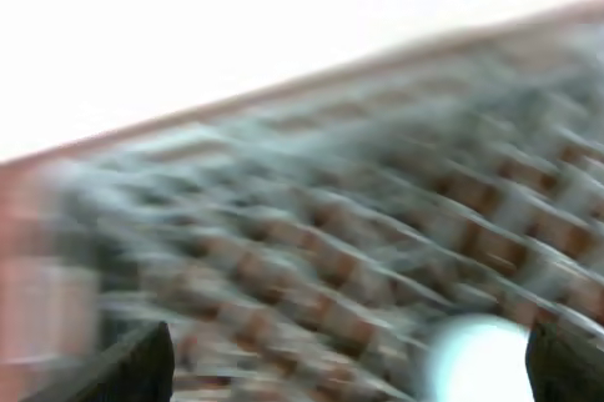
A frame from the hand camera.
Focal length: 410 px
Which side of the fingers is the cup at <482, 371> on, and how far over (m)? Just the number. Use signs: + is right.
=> +0.094
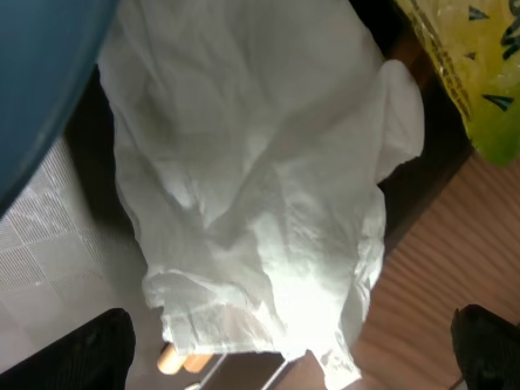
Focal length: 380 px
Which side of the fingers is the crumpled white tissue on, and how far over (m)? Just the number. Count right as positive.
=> -0.008
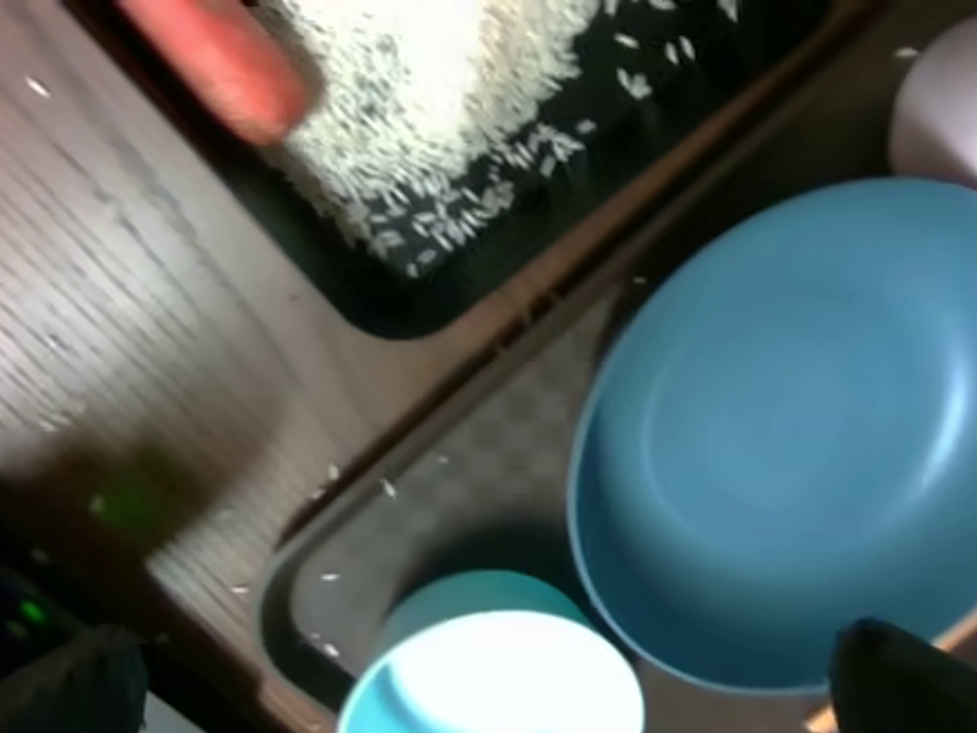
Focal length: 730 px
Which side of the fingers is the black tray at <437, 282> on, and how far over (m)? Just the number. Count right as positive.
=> -0.019
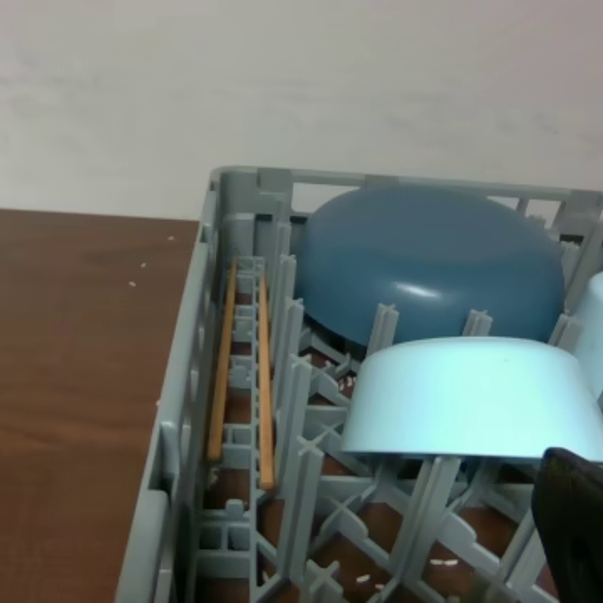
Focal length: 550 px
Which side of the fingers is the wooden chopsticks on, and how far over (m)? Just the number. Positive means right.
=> -0.024
